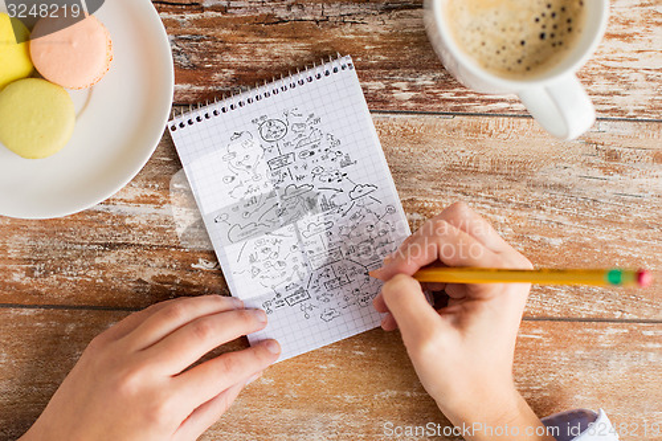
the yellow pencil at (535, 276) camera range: 40.8 cm
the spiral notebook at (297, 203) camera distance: 50.9 cm
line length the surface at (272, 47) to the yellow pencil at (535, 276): 21.0 cm
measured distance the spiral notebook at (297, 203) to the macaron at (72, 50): 15.4 cm
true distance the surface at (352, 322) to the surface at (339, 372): 3.3 cm
